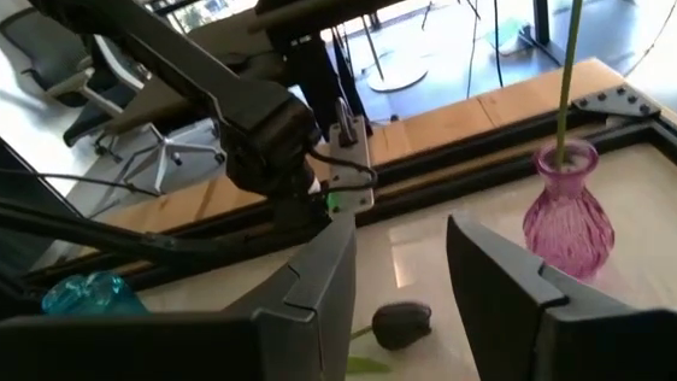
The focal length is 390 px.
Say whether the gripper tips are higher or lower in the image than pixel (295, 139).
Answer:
The gripper tips are lower in the image.
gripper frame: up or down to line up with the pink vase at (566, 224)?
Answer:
Go down.
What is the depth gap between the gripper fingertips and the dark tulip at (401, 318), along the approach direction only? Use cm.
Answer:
Approximately 13.2cm.
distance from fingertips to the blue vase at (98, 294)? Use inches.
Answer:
13.6in from the fingertips.
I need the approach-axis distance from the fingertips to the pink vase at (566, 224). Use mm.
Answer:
145mm forward.
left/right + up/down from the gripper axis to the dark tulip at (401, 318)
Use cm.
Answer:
It's 1.1cm to the right and 15.2cm down.
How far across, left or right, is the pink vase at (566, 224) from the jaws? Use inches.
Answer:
Should be 4.9in to the right.
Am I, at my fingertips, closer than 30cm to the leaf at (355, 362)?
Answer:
yes
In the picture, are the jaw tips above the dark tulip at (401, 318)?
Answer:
Yes.
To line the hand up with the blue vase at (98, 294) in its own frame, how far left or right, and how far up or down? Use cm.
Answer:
It's 24.7cm to the left and 16.7cm down.
